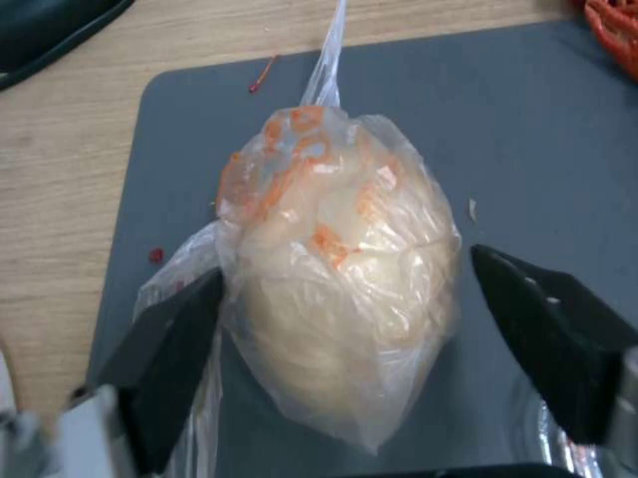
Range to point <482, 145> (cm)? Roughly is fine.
17cm.
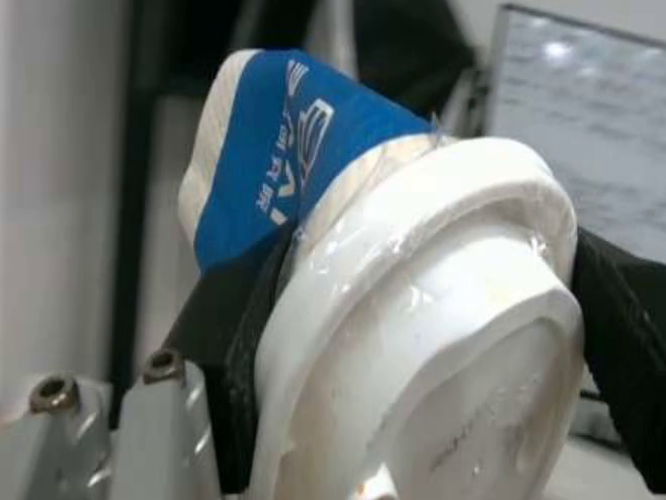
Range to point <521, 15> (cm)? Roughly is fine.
215cm.
